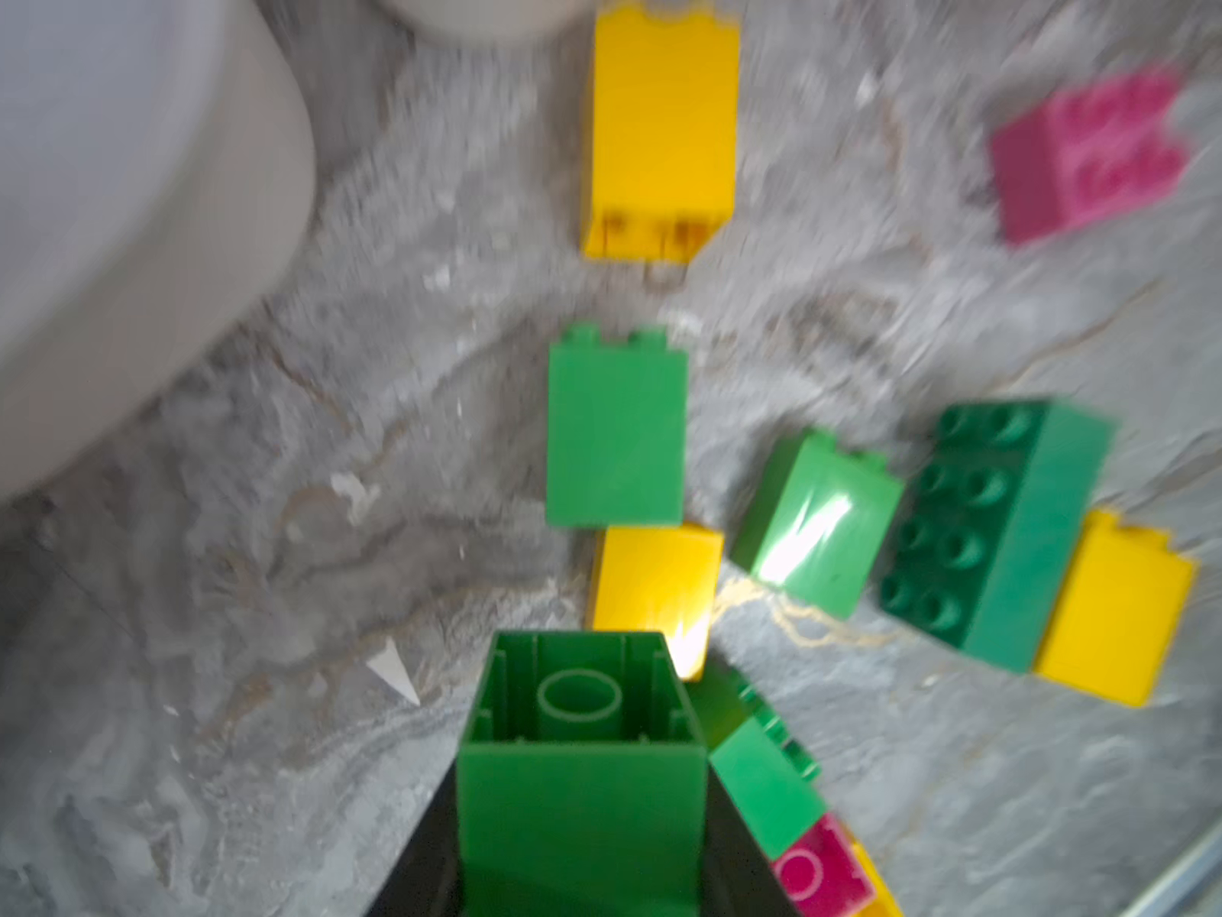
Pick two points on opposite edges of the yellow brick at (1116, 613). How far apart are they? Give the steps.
True span ≈ 4.2 cm
Edges: (1088, 692), (1146, 529)
Apparent span = √((1146 − 1088)² + (692 − 529)²) = 173 px
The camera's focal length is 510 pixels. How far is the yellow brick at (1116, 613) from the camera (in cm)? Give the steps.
Distance from the camera = focal length × true span / apparent span = 510 × 4.2 / 173 = 12.4 cm
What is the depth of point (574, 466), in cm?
11.6
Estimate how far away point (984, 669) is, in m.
0.163
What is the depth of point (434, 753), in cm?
15.1
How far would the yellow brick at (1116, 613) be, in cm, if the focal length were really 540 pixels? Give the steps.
Distance from the camera = focal length × true span / apparent span = 540 × 4.2 / 173 = 13.1 cm
